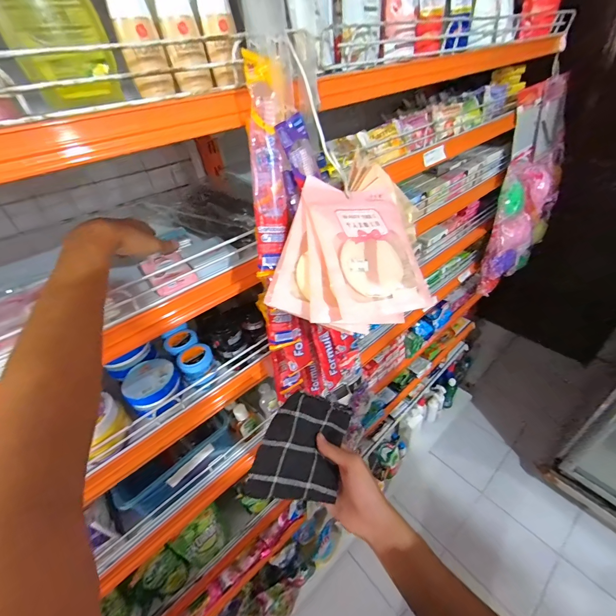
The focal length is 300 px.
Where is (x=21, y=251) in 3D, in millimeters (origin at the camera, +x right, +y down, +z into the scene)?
(-542, -106, 571)

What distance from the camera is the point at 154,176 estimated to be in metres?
0.650

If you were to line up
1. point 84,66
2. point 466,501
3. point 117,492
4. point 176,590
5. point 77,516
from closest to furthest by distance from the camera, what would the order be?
point 77,516 < point 84,66 < point 117,492 < point 176,590 < point 466,501

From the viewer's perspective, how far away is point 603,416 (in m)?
1.170

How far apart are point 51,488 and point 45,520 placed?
17 millimetres

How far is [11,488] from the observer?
0.180 m

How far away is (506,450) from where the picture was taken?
138.9cm

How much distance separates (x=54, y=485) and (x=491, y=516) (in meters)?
1.577

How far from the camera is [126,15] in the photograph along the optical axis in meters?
0.276

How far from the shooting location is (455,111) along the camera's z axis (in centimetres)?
64.5

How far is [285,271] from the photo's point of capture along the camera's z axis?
0.354 metres

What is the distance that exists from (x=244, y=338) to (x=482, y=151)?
89.2 cm

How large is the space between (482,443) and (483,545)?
1.288 ft

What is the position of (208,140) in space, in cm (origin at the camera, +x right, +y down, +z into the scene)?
(-21.4, -36.1, 65.1)

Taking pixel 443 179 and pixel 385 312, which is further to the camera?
pixel 443 179

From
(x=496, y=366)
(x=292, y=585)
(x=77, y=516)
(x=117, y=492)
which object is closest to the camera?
(x=77, y=516)

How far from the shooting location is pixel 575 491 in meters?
1.156

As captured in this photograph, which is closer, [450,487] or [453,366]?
[450,487]

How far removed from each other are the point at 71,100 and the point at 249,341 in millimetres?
384

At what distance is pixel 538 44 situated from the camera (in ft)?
2.486

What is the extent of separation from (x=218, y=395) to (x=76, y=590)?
1.162ft

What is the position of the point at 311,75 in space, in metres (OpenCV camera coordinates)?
(0.004, -0.281, 0.365)

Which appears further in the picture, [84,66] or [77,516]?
[84,66]
